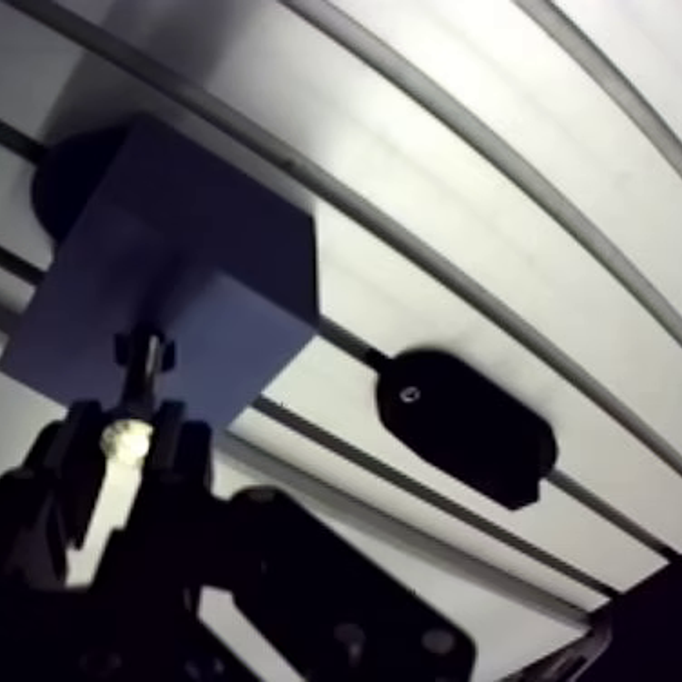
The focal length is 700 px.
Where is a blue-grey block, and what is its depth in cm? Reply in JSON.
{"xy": [187, 245], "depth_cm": 18.6}
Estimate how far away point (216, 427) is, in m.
0.22
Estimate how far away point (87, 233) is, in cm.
18.3
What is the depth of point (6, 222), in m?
0.26
